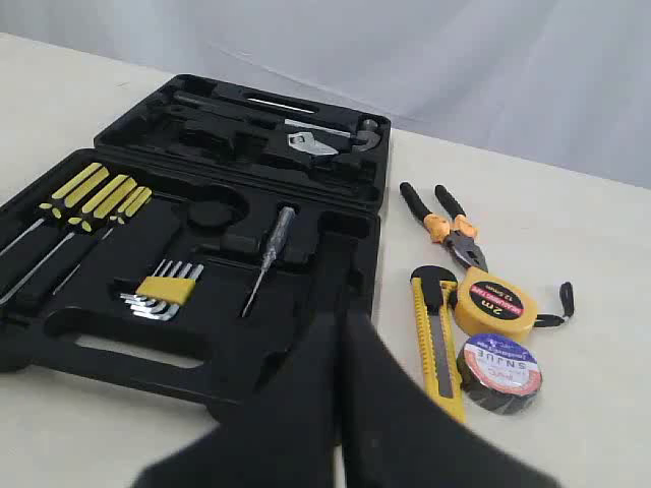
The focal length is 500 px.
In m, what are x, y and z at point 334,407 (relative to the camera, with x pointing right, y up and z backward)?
(0.001, -0.029, -0.080)

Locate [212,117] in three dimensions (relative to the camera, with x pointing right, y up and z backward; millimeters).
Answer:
(-123, 117, -549)

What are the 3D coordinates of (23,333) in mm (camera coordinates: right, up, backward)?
(-167, -61, -281)

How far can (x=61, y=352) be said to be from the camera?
27.4 centimetres

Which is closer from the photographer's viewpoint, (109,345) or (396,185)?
(109,345)

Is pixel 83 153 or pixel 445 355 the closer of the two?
pixel 445 355

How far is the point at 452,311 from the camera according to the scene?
1.274 ft

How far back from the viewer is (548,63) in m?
0.929

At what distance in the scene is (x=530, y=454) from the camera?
0.299m

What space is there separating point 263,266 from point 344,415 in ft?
0.910

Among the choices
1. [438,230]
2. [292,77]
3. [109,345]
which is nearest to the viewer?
[109,345]

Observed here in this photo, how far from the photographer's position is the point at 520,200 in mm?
555

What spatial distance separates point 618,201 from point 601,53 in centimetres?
43.9

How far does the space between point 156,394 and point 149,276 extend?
86 millimetres

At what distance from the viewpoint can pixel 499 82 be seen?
96.8 cm

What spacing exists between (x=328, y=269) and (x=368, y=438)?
1.092 ft

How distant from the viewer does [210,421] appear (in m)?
0.284

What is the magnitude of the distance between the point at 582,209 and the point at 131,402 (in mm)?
493

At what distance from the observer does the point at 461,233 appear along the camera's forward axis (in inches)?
18.12

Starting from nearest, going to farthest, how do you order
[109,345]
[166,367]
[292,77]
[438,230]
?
[166,367] → [109,345] → [438,230] → [292,77]

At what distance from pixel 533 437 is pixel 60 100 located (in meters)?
0.577

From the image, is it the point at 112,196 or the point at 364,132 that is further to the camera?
the point at 364,132

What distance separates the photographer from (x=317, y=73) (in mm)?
1021
